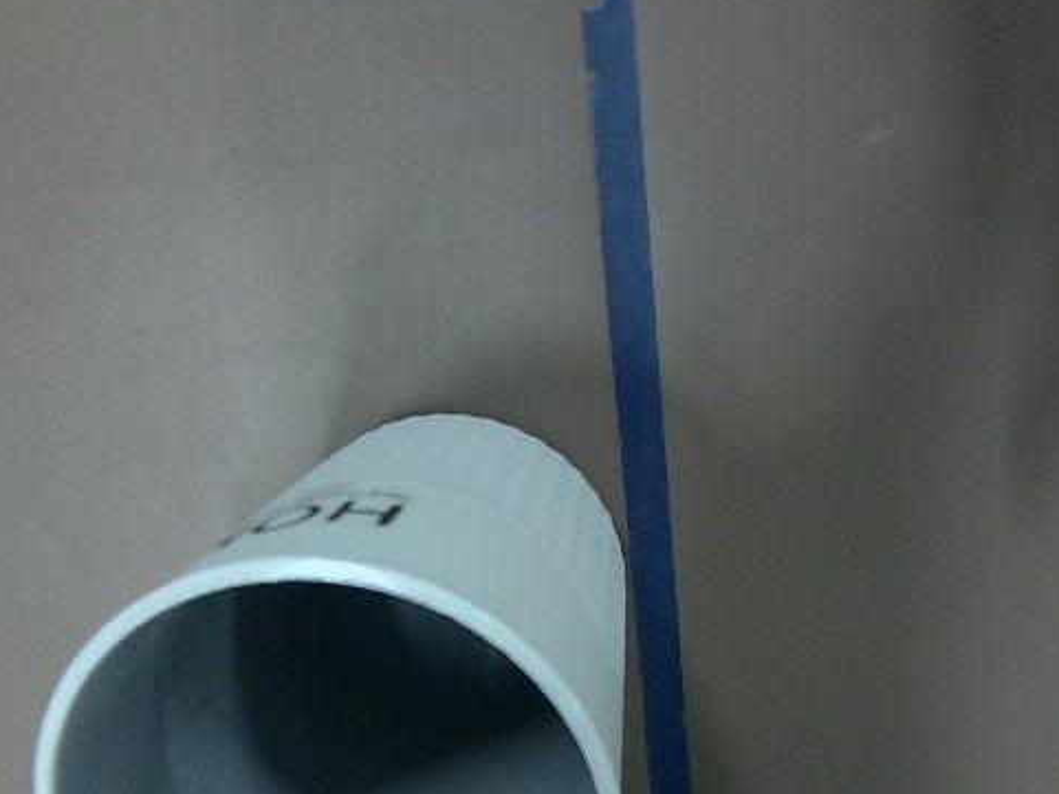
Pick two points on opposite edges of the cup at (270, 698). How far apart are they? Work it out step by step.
True span ≈ 7.4 cm
Endpoints: (76, 659), (617, 769)
Apparent span = sqrt((617 - 76)^2 + (769 - 659)^2) = 552 px
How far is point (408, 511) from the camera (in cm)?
15.6
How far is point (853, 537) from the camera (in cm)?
22.6
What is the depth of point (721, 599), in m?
0.233
